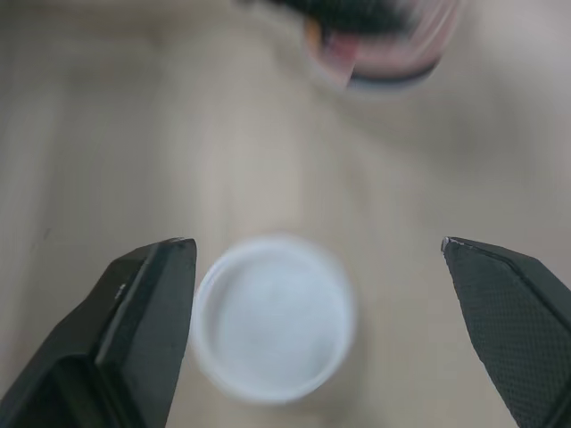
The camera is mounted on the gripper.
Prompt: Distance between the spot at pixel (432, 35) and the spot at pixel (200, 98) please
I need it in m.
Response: 0.127 meters.

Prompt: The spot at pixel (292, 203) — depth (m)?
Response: 0.178 meters.

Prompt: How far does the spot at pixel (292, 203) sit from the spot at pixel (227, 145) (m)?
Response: 0.050 meters.

